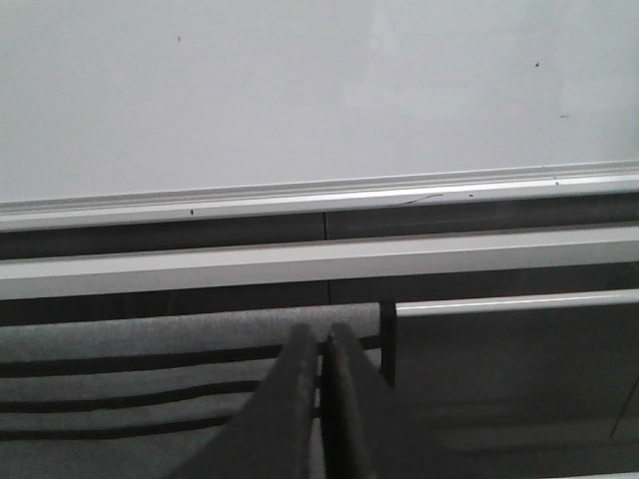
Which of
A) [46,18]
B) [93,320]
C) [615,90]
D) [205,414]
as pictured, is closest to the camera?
[46,18]

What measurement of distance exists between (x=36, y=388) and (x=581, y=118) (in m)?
0.41

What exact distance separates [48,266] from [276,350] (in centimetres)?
16.1

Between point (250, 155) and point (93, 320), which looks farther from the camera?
point (93, 320)

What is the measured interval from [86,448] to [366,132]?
1.149 ft

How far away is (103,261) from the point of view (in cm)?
31.8

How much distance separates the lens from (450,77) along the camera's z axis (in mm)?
255

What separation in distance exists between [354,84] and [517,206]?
0.13 meters

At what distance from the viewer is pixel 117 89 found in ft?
0.83

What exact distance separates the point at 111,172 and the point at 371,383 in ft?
0.78

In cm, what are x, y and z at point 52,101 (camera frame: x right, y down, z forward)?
(-13.8, -6.1, 25.5)

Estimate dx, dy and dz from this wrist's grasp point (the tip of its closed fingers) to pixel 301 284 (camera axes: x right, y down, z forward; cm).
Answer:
(-1.3, 1.2, 22.2)

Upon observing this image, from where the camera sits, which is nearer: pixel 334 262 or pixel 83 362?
pixel 334 262

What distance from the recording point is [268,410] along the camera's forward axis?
0.249 feet

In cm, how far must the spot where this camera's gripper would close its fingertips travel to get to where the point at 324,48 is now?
17.5

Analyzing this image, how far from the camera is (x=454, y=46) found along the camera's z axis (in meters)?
0.25

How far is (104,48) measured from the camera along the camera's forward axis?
0.24 metres

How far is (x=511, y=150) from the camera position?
0.28 meters

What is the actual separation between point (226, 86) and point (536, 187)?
0.18m

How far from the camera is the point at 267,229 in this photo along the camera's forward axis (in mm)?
312

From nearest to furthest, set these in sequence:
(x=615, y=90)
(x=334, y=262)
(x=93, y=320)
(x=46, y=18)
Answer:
(x=46, y=18), (x=615, y=90), (x=334, y=262), (x=93, y=320)

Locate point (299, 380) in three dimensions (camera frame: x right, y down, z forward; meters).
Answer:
(-0.004, 0.028, 0.085)

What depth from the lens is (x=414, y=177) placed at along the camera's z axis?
0.29 meters

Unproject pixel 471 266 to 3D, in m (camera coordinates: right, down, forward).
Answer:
(0.099, 0.031, 0.323)

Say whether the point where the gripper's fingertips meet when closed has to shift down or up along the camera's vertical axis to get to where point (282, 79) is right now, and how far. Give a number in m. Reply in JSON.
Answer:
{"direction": "up", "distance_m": 0.105}

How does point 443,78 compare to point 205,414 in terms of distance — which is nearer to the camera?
point 443,78

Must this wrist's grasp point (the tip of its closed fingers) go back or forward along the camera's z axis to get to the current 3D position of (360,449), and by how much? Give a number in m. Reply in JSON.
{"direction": "back", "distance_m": 0.050}
